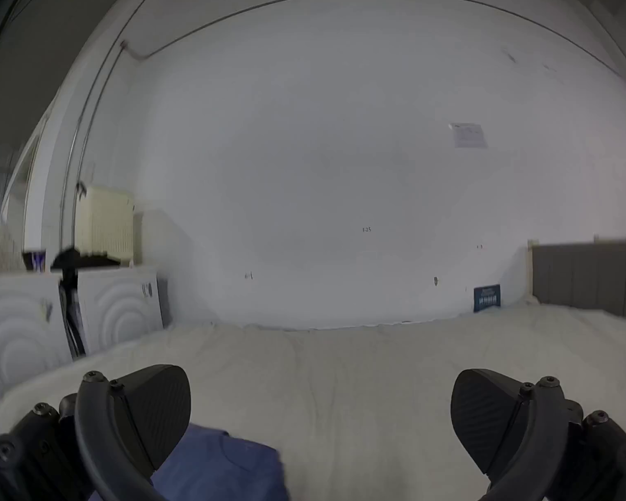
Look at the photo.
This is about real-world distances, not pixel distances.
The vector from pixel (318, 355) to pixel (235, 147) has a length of 1207 millimeters.
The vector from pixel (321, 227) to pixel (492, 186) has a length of 998 millimeters.
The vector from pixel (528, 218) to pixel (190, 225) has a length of 2047 millimeters.
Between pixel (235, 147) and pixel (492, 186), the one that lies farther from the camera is pixel (235, 147).
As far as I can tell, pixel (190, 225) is 1325 millimeters from the camera.
